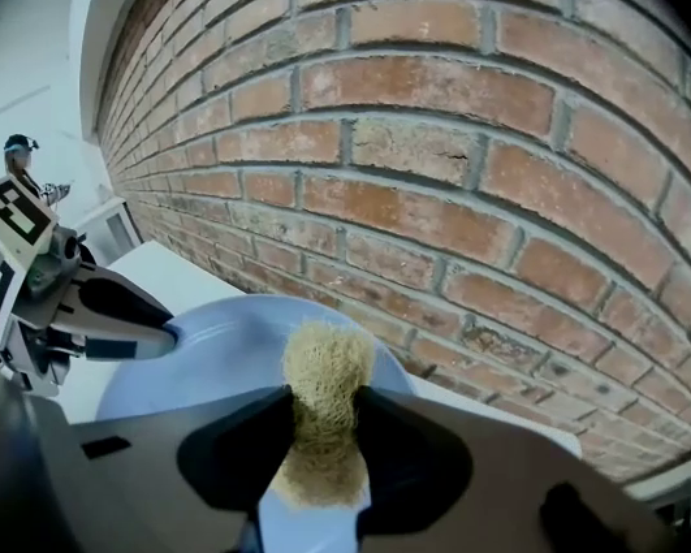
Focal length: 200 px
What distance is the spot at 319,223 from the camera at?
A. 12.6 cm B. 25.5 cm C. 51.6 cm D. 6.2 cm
B.
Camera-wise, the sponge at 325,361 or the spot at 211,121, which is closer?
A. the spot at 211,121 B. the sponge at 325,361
B.
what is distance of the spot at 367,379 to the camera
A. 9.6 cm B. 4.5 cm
A.
